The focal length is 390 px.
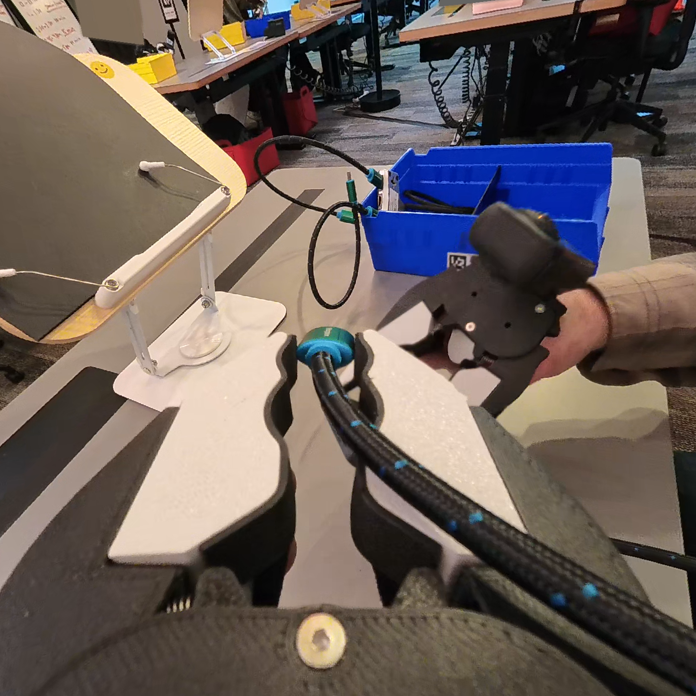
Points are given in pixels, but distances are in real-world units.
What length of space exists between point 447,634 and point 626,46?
2.73 meters

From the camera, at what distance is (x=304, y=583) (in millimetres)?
308

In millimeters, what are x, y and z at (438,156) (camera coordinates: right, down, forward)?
(139, -302, 657)

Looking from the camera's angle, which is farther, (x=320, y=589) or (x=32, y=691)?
(x=320, y=589)

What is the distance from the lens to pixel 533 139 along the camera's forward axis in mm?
2643

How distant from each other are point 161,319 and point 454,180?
0.52 metres

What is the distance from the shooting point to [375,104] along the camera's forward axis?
3.60m

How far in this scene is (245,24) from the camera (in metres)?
2.90

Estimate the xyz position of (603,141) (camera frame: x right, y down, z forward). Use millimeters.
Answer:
(1452, -1176, 2446)

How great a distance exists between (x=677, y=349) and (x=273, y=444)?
1.130 ft

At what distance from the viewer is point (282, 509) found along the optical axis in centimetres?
7.1

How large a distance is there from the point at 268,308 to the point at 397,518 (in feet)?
1.77

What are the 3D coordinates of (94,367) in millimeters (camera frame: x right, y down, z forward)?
(-373, 30, 549)

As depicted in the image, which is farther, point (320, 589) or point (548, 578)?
point (320, 589)

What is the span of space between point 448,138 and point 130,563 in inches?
127.91

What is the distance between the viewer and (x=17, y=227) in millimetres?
335

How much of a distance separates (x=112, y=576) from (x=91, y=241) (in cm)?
39.8

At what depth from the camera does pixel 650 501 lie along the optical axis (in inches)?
12.75

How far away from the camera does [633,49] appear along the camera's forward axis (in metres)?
2.00

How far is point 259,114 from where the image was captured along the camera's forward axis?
351.7 cm
